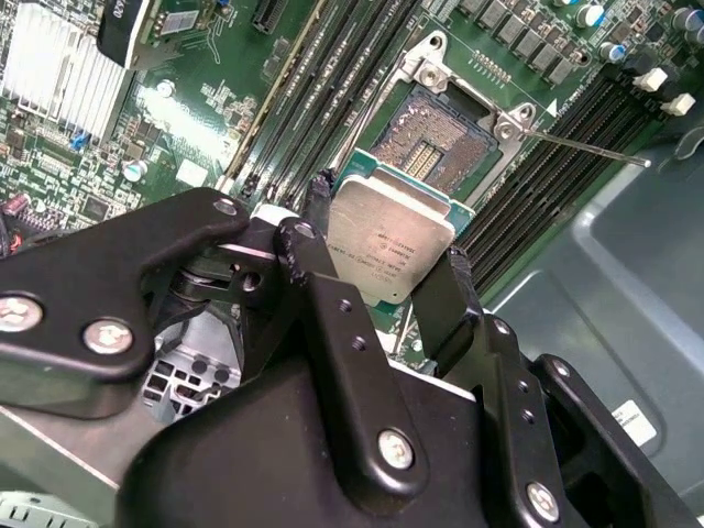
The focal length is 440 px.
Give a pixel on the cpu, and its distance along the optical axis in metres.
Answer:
(391,248), 0.147 metres

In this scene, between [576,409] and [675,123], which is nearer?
[576,409]

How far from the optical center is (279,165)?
8.54 inches

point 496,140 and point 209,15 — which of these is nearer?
point 209,15

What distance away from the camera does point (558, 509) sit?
2.68 inches

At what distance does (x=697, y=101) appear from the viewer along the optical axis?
0.205 m

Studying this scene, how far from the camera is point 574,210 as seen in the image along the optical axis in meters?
0.237

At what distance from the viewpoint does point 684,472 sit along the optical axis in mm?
142

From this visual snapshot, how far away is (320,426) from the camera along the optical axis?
0.068 meters

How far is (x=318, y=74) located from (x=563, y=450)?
0.172 metres

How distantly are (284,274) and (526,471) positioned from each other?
2.46 inches

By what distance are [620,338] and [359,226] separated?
0.421 feet

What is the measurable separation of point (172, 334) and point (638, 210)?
0.281 metres

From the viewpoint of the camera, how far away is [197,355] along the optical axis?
0.997 ft

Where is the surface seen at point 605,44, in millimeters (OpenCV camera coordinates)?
(115, -98, 194)

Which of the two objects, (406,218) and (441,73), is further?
(441,73)

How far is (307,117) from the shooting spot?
8.10 inches

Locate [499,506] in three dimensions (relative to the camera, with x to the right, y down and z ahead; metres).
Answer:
(0.023, 0.038, 0.067)
